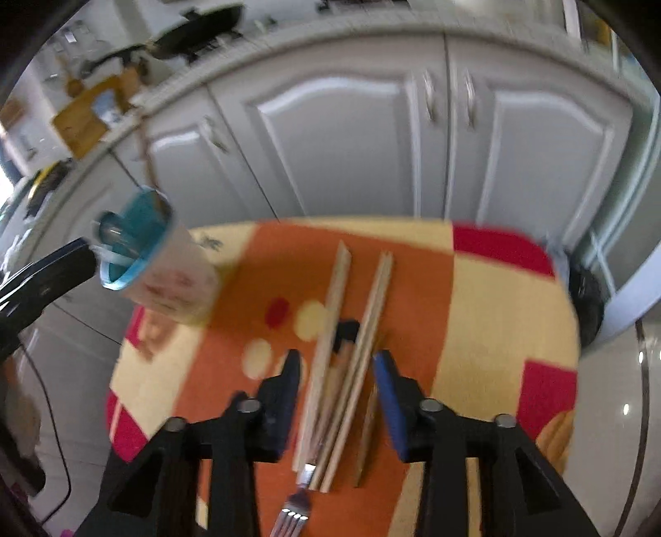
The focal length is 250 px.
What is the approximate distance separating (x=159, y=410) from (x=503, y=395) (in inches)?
14.79

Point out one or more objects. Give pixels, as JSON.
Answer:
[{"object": "fork", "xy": [291, 512]}]

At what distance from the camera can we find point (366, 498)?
0.158m

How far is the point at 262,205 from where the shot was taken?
65.4cm

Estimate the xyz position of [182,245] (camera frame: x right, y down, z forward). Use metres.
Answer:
(-0.160, -0.051, 0.234)

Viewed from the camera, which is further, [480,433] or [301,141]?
[301,141]

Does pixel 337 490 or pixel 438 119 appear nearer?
pixel 337 490

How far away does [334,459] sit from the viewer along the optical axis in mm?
178

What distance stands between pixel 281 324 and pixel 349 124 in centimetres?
39.1

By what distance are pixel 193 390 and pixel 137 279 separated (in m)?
0.137

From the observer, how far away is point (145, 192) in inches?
9.05

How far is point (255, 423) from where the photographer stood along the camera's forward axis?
0.074m

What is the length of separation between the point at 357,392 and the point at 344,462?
2.52 inches

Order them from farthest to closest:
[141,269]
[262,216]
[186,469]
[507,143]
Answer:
1. [262,216]
2. [507,143]
3. [141,269]
4. [186,469]

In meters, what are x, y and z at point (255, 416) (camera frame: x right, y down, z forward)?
(-0.025, 0.040, 0.073)

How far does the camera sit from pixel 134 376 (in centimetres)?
27.3

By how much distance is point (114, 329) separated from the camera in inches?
22.99

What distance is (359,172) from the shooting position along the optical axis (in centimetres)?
50.7
